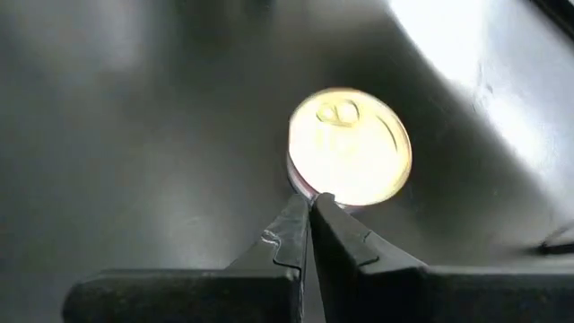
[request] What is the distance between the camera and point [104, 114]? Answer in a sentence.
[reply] Point [104, 114] appears at a camera distance of 236 millimetres.
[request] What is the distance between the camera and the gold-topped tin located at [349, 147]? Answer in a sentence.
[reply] The gold-topped tin located at [349, 147] appears at a camera distance of 197 millimetres.
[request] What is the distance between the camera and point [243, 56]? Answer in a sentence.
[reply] Point [243, 56] appears at a camera distance of 274 millimetres.
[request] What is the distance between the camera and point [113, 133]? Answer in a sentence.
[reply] Point [113, 133] appears at a camera distance of 231 millimetres.
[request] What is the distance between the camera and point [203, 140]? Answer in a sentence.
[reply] Point [203, 140] appears at a camera distance of 236 millimetres.
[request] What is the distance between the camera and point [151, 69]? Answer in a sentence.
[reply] Point [151, 69] appears at a camera distance of 258 millimetres.
